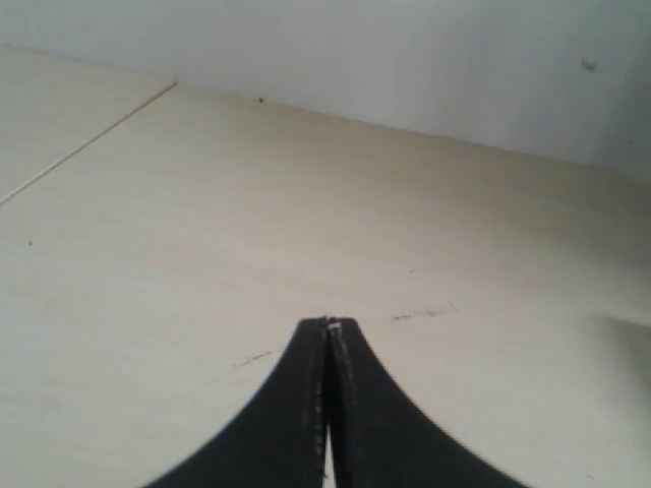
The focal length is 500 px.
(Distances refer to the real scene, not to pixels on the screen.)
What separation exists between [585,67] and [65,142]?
577mm

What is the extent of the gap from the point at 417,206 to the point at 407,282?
122 millimetres

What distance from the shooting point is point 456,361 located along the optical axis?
1.147 ft

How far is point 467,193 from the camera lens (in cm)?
54.7

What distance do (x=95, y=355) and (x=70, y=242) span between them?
0.397 feet

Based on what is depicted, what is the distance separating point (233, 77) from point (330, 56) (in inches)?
5.39

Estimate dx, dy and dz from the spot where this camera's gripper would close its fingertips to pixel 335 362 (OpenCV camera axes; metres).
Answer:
(0.000, -0.005, -0.026)

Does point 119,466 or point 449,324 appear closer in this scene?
point 119,466

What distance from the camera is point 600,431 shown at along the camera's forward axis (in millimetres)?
317

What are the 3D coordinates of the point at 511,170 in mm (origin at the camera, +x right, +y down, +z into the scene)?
(227, -62, 609)

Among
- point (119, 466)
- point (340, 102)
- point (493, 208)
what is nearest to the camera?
point (119, 466)

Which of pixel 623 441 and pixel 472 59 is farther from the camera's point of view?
pixel 472 59

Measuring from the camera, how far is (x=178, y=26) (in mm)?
651

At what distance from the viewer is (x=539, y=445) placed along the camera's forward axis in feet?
0.995

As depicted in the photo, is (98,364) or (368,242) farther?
(368,242)

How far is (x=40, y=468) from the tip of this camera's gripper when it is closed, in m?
0.221

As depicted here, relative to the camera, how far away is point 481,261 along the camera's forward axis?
17.69 inches

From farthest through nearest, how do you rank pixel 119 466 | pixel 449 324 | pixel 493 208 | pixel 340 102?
pixel 340 102 → pixel 493 208 → pixel 449 324 → pixel 119 466

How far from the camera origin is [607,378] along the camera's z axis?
0.354m

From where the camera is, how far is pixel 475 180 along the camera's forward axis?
576 millimetres

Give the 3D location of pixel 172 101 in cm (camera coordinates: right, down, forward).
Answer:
(-19.4, -15.5, 64.7)

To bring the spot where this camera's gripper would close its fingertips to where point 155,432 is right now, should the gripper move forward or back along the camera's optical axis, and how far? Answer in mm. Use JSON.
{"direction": "forward", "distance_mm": 161}

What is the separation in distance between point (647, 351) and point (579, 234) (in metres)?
0.152

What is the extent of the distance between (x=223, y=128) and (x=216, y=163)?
86 mm

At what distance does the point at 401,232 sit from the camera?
1.545 ft

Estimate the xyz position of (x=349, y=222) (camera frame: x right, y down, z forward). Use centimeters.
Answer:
(2.4, 0.1, 47.4)

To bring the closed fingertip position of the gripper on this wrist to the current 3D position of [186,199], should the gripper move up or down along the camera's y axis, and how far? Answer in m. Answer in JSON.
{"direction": "up", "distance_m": 0.052}
